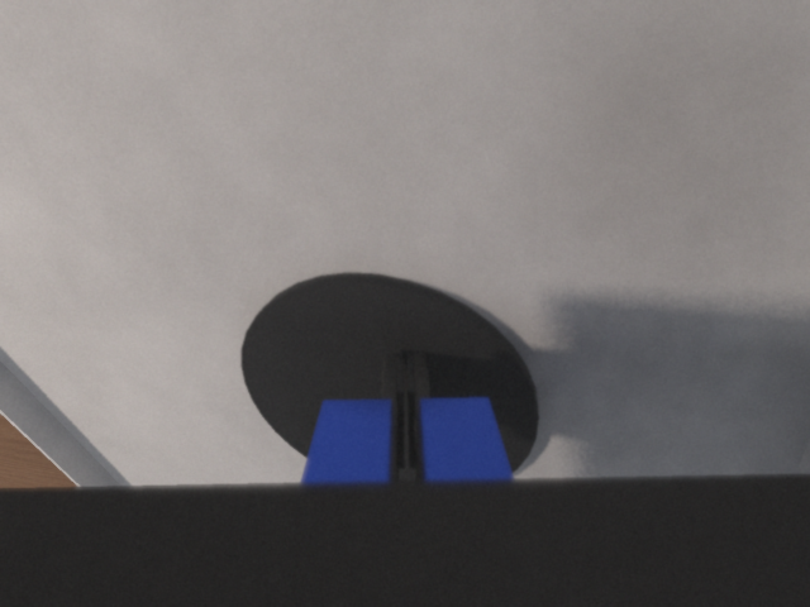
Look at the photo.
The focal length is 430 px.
(1) up or down, end-effector frame, gripper line to the coaster at pixel (351, 342), how far
In cm, please. Format: JSON Positive means up.
Solution: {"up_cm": 1}
(2) The gripper needs to line up with the surface at (270, 271); what side-to-side move does that take, in cm? Format: JSON Use signs: + is right.
Solution: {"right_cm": -3}
(3) I want to know how far the tray at pixel (424, 171) is from the camera. In cm, please. Format: JSON
Solution: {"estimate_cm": 9}
(4) Work out how far left or right the surface at (120, 86) is from the claw. In cm, please. Format: JSON Positive means right.
Solution: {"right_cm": -6}
(5) Quick one: lateral offset from the jaws to the surface at (194, 296), in cm? Format: JSON Count right as positive.
Solution: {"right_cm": -6}
